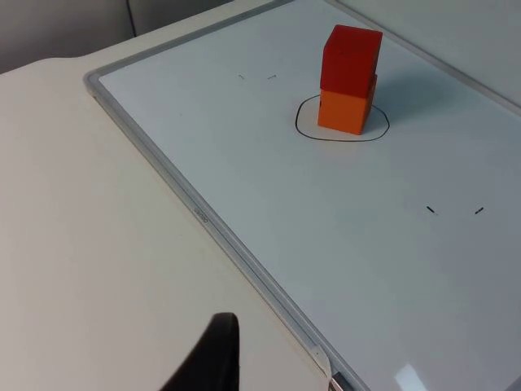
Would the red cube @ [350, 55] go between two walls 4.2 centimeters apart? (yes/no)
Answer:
no
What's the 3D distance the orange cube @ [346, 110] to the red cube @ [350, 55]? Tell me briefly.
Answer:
About 6.5 centimeters, straight-line.
